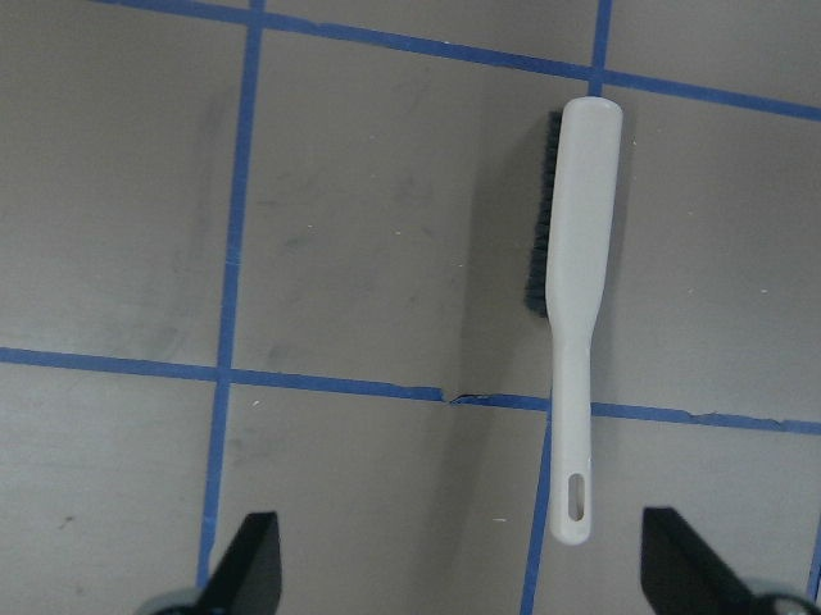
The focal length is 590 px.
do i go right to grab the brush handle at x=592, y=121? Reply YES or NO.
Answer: YES
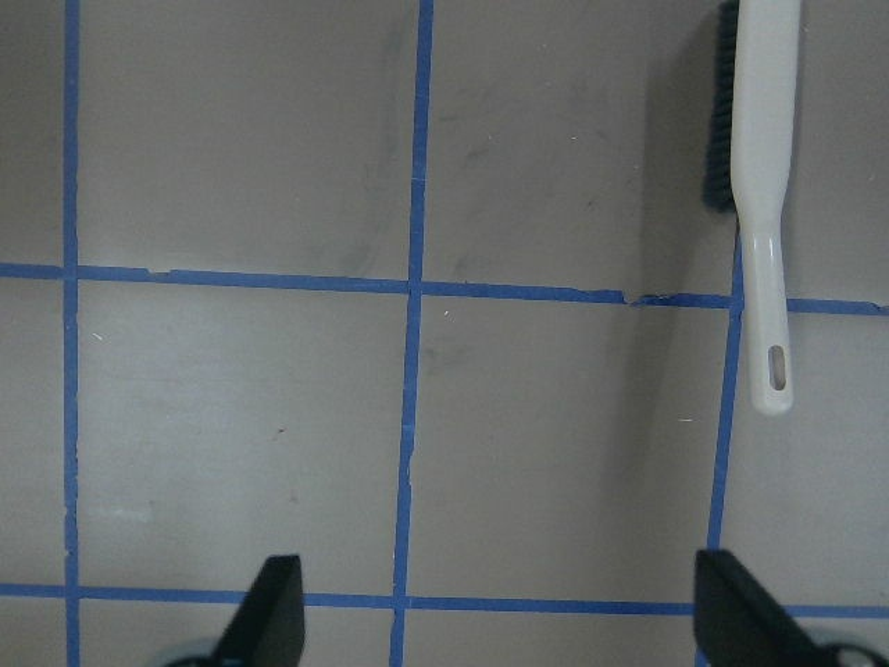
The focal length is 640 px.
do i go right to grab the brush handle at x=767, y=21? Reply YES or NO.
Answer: YES
